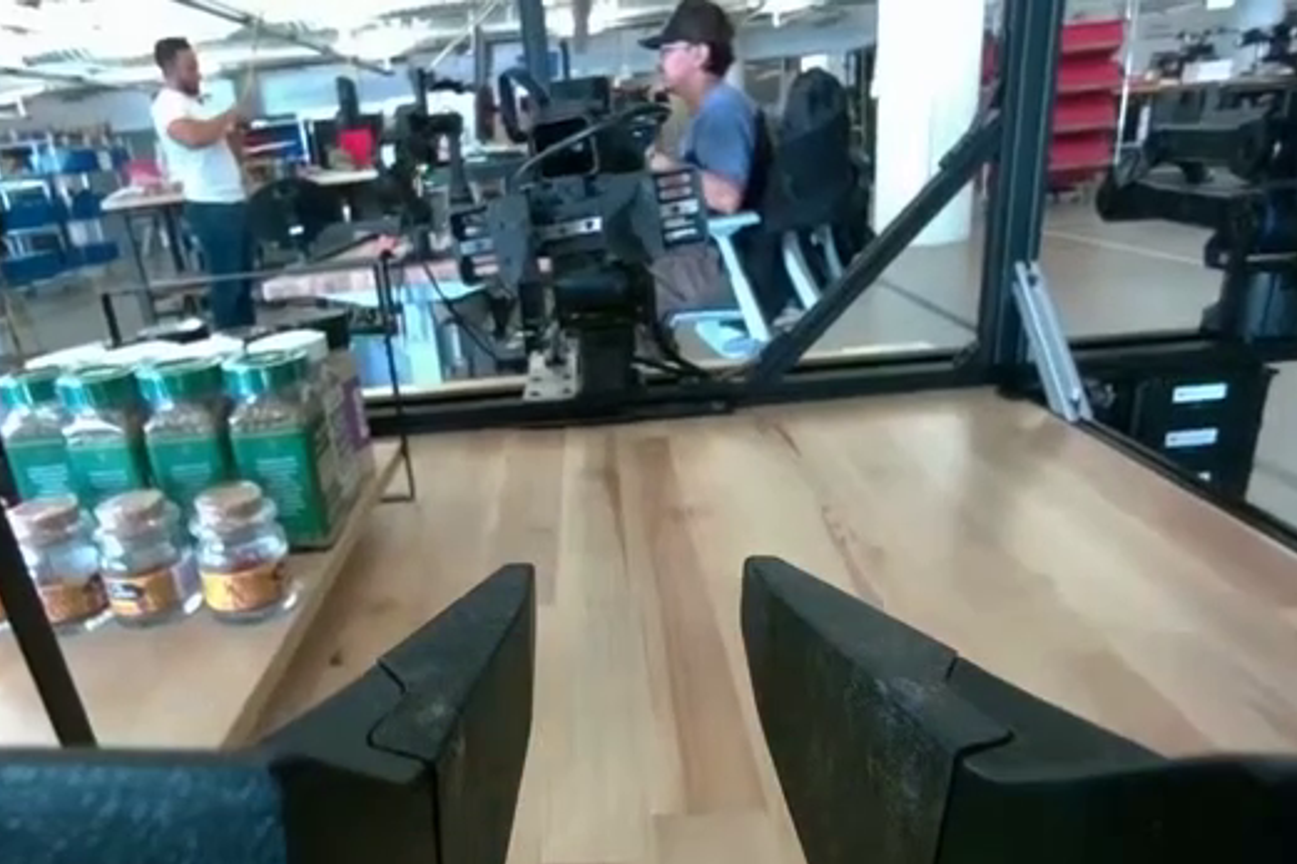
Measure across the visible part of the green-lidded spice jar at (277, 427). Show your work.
Real size ≈ 10.3 cm
Opposite edges: (263, 355), (301, 545)
Apparent size = √((301 - 263)² + (545 - 355)²) = 194 px
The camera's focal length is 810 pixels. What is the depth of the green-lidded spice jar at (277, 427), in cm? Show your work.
Depth = focal length · real size / apparent size = 810 · 10.3 / 194 = 43.0 cm
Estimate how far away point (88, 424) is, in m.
0.42
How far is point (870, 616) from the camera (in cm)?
8.5
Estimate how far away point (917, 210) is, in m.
0.69
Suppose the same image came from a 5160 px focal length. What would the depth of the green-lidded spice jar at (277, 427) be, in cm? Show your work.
Depth = focal length · real size / apparent size = 5160 · 10.3 / 194 = 274.0 cm
